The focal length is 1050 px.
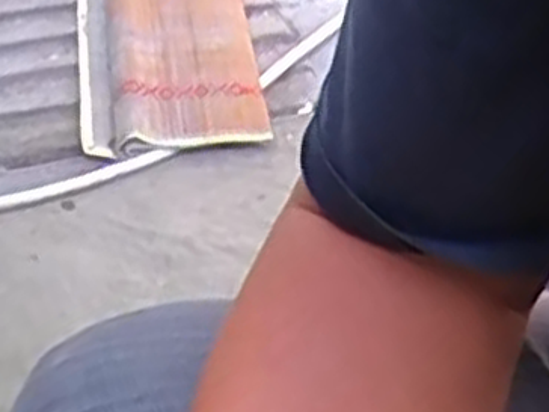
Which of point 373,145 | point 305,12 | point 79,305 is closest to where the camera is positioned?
point 373,145

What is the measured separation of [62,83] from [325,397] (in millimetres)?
1357

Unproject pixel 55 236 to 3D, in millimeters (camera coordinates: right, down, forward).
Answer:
(-298, 41, 1411)

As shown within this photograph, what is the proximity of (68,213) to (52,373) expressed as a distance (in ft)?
3.49

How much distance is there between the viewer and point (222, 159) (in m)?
1.55

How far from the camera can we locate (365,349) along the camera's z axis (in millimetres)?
325

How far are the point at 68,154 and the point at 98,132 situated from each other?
56 mm

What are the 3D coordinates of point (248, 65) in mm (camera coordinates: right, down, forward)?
(-41, -220, 1640)

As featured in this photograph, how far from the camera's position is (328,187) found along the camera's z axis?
0.35m

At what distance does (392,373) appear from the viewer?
1.063 ft

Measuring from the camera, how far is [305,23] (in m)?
1.74

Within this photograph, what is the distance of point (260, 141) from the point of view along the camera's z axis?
1.57 meters

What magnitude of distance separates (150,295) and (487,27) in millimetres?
1103

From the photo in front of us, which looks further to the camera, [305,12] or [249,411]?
[305,12]

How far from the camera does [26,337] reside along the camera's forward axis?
1262 mm

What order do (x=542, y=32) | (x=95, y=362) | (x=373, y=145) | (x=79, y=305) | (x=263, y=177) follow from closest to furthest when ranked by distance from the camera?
(x=542, y=32)
(x=373, y=145)
(x=95, y=362)
(x=79, y=305)
(x=263, y=177)

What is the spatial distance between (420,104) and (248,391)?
10.2cm

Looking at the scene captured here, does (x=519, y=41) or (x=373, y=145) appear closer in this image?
(x=519, y=41)

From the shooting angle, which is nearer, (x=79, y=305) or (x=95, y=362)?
(x=95, y=362)

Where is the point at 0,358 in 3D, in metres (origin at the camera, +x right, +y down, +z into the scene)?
(-0.324, 0.181, 1.233)

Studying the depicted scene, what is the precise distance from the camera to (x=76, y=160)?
1536 millimetres

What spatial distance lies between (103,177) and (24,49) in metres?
0.30

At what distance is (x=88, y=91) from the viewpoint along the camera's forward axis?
1573 millimetres
